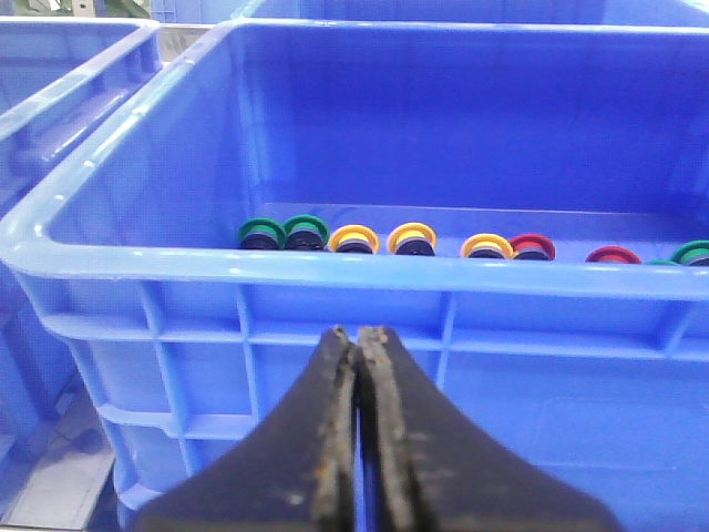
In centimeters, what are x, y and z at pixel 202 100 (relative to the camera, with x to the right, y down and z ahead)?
(-9.6, -8.9, 34.3)

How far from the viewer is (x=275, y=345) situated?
0.620ft

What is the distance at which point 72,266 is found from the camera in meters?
0.163

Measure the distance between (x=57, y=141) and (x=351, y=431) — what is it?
0.251 m

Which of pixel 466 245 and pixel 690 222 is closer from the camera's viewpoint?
pixel 466 245

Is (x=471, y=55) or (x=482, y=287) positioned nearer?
(x=482, y=287)

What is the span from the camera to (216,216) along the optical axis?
0.374 metres

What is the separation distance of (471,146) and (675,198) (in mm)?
193

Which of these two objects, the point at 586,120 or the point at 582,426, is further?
the point at 586,120

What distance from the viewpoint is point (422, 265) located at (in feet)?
0.557

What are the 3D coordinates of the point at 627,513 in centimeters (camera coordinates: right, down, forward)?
(12.3, 12.3, 24.6)

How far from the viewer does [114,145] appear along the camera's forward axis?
233mm

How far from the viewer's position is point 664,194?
1.591ft

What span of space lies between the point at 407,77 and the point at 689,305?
0.993 ft

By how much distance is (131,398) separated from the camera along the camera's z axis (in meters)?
0.210

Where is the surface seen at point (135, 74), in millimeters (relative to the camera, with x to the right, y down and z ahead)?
(-151, -115, 377)

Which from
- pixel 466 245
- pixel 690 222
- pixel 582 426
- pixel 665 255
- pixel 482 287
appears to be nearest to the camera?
pixel 482 287

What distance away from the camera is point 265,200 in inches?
19.17

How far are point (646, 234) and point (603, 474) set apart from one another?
0.978 feet

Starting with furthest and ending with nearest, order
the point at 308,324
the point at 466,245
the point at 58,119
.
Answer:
the point at 466,245
the point at 58,119
the point at 308,324

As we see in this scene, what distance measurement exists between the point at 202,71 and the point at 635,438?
304mm

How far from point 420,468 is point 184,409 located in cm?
16.8

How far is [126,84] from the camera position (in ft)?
1.187
